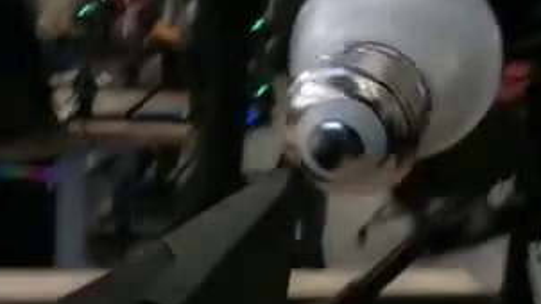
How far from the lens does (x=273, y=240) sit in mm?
90

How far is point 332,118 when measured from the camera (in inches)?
6.33

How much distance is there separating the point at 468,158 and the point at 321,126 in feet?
0.29

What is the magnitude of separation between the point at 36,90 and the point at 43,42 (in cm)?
2.3

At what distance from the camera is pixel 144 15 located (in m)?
3.10

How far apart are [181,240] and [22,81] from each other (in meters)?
0.24

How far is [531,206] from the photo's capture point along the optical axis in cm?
62.9

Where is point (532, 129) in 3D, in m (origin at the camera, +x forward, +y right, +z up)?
(0.605, 0.289, 0.023)

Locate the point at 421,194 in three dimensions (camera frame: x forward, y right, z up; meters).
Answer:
(0.234, 0.062, -0.017)

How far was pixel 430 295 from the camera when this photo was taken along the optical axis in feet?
2.29

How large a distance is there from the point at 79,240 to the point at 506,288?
1.75m

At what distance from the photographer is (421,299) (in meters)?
0.69

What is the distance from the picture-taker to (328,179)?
0.16 metres

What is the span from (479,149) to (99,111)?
200.9cm

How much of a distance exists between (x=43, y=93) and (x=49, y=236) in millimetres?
2037

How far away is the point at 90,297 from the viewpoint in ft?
0.22

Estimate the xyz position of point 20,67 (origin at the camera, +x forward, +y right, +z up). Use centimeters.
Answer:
(28.6, -11.2, 4.0)

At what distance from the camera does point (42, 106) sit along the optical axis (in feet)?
0.97
